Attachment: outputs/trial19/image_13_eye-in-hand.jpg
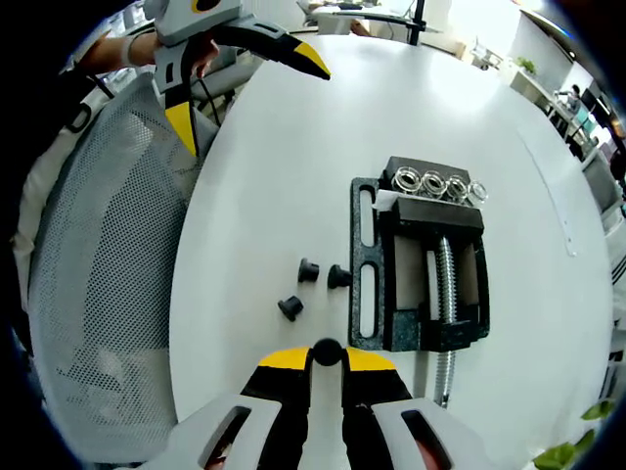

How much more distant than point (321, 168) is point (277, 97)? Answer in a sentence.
I'd say 2.0 inches.
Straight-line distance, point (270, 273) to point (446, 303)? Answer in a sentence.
That's roughly 5.5 inches.
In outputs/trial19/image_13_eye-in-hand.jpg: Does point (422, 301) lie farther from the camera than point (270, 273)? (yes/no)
No.
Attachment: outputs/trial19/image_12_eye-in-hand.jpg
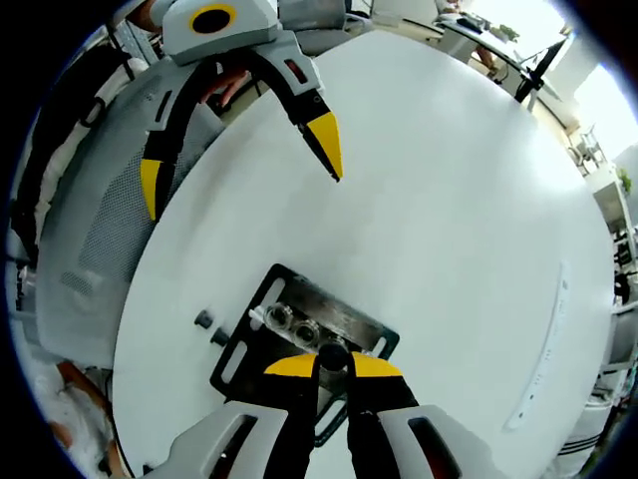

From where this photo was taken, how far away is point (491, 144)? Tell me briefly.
Approximately 9.6 inches.
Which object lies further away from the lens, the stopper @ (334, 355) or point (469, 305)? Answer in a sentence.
It would be point (469, 305).
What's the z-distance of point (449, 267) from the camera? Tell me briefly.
Around 8.0 inches.
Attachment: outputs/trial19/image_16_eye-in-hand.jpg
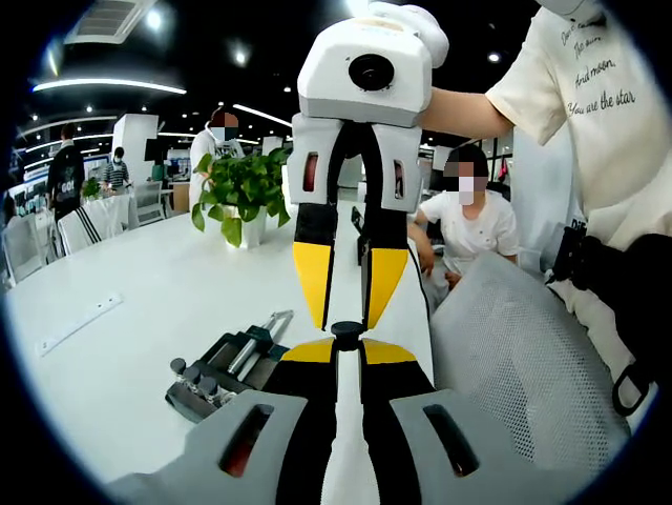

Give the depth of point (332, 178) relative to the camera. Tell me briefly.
Close to 5.3 inches.
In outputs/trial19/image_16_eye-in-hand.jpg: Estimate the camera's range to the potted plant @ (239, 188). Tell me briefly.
22.2 inches.
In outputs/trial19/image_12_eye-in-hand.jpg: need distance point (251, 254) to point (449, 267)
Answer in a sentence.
The distance is about 8.2 inches.
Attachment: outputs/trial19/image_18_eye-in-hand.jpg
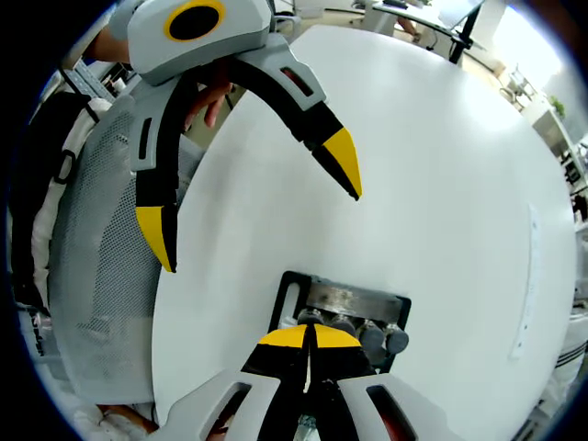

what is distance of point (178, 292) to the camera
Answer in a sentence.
That's 7.8 inches.
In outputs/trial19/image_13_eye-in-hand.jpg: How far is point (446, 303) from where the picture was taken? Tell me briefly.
4.8 inches.
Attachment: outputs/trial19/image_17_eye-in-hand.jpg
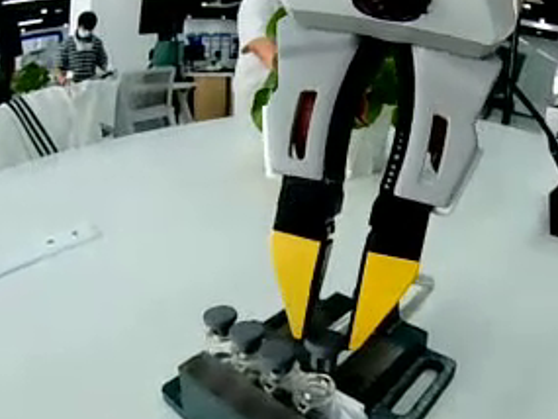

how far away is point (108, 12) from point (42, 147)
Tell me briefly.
Somewhere around 166.9 inches.
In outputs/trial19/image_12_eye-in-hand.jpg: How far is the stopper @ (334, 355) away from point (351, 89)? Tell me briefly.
13.6 inches or so.
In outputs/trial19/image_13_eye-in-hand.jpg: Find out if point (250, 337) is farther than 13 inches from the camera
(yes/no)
No.
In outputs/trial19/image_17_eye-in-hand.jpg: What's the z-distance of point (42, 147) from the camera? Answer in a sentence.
Point (42, 147) sits about 37.0 inches away.
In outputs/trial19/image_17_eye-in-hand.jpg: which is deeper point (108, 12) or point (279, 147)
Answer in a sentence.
Point (108, 12) is deeper.
